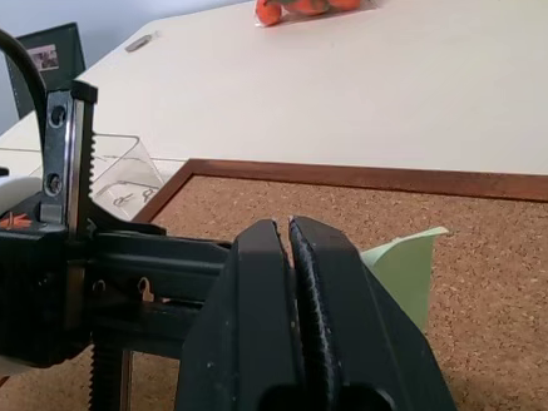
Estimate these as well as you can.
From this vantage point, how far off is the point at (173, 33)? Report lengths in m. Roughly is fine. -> Roughly 0.79 meters from the viewpoint.
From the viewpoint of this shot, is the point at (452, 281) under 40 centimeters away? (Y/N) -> Y
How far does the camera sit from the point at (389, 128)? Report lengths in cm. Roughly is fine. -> Close to 35 centimeters.
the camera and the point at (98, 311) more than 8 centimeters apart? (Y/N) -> Y
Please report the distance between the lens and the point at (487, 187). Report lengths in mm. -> About 258 millimeters from the camera.
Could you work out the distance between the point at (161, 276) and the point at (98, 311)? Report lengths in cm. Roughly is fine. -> Close to 2 centimeters.
